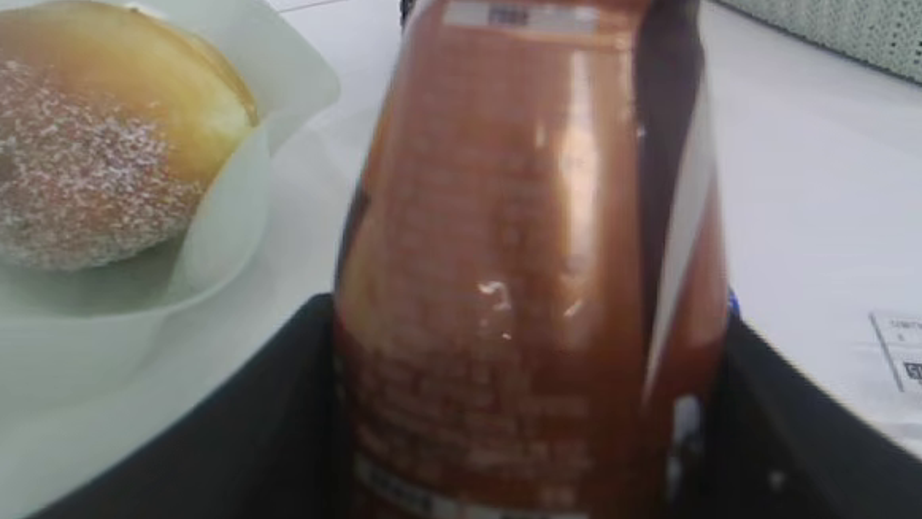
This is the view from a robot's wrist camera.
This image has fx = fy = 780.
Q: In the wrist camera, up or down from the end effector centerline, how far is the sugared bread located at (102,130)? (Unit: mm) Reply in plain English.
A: That's 16 mm up, gripper frame.
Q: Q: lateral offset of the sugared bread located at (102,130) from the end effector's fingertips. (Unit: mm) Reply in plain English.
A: Maybe 88 mm to the left.
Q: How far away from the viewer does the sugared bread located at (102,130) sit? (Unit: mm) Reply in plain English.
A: The sugared bread located at (102,130) sits about 170 mm away.
